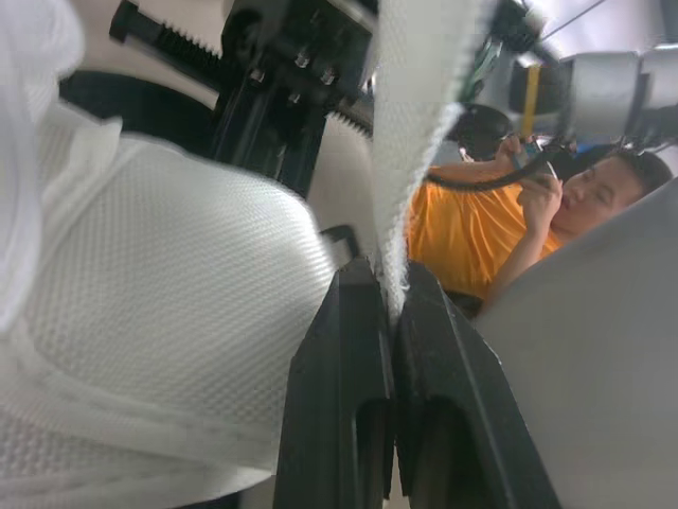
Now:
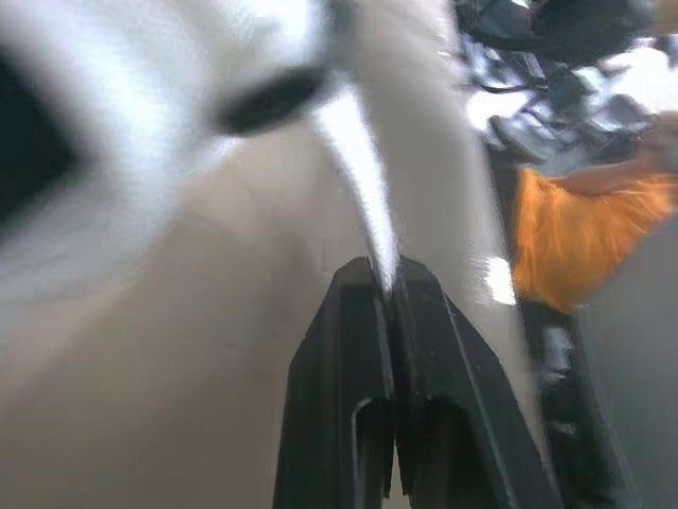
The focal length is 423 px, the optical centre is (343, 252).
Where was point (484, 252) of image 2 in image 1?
hidden
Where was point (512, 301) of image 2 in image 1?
hidden
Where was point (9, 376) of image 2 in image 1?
out of view
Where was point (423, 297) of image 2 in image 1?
on the gripper
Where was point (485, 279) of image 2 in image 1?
hidden
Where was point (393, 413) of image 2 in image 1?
on the gripper
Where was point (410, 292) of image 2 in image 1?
on the gripper
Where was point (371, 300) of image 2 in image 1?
on the gripper
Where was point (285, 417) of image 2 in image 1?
on the gripper
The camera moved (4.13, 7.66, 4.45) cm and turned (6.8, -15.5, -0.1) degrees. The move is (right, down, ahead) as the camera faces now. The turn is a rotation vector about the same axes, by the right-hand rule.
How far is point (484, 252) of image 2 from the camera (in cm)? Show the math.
In image 1: hidden, so can't triangulate
Depth: about 22.1 cm
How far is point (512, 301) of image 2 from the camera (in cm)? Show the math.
In image 1: hidden, so can't triangulate
Depth: about 21.2 cm
